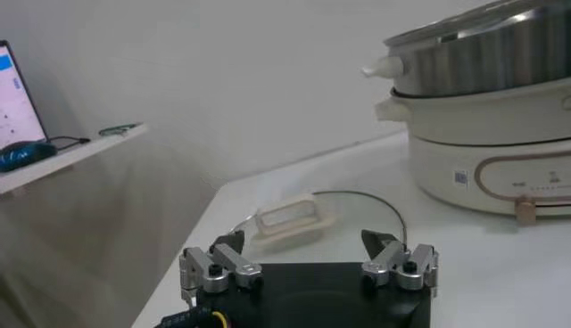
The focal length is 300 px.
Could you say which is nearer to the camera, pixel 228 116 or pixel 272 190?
pixel 272 190

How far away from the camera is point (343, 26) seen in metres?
0.64

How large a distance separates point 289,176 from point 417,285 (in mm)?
531

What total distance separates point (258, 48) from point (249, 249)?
45.6 cm

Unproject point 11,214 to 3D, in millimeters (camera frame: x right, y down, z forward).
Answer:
(-823, 136, 875)

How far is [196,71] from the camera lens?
27.37 inches

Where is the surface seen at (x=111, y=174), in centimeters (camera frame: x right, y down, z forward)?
(-47.9, 1.5, 80.2)

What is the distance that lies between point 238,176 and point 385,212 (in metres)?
0.45

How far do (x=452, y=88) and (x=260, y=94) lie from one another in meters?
0.47

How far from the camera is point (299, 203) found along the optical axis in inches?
15.32

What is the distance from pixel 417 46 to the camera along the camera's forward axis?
323mm

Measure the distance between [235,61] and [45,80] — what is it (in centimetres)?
48.9

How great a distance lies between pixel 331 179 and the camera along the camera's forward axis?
580mm

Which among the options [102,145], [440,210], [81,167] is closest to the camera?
[440,210]

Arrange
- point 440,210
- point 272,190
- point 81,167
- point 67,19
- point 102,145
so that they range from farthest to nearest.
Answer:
point 81,167, point 67,19, point 272,190, point 102,145, point 440,210

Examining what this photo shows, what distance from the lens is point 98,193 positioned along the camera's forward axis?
82.5 centimetres

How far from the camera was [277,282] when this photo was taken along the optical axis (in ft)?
0.53

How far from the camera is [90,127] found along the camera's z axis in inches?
29.96

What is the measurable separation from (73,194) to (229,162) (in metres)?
0.47

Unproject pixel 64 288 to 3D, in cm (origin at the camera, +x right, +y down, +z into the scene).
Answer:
(-72.3, 39.1, 95.4)

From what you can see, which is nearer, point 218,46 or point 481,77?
point 481,77

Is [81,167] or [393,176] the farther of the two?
[81,167]

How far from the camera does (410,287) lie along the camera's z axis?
0.493 feet
